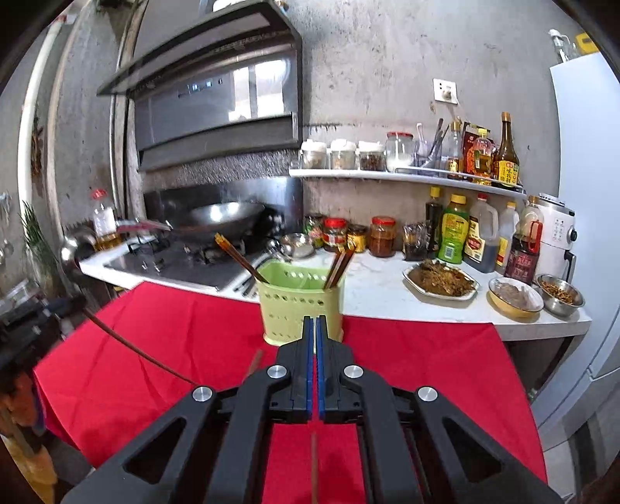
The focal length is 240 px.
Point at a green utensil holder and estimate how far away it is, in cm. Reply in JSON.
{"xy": [293, 293], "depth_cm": 36.4}
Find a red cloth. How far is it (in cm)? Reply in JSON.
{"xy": [476, 368], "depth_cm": 32.3}
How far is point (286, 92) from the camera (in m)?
0.666
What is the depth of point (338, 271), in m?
0.308
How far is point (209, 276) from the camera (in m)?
0.664
